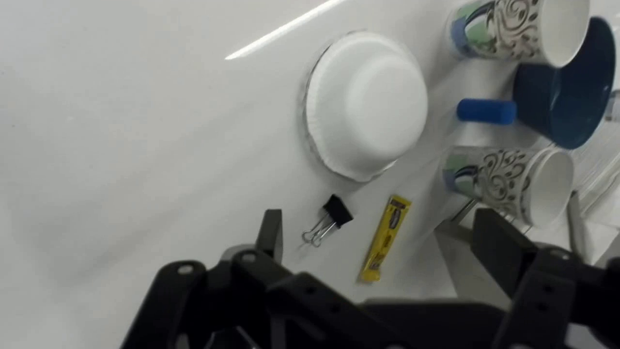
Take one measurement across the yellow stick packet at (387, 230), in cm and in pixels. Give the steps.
Physical size ≈ 11.0 cm
Edges: (365, 282), (402, 197)
Size in the image = √((402 − 365)² + (282 − 197)²) = 93 px
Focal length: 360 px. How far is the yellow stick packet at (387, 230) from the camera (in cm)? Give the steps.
Depth = focal length × physical size ÷ size in the image = 360 × 11.0 ÷ 93 = 42.6 cm
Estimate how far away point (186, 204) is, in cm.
29.4
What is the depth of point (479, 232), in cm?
15.3
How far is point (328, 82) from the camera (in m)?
0.321
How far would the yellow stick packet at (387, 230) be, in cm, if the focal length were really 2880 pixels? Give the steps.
Depth = focal length × physical size ÷ size in the image = 2880 × 11.0 ÷ 93 = 340.6 cm
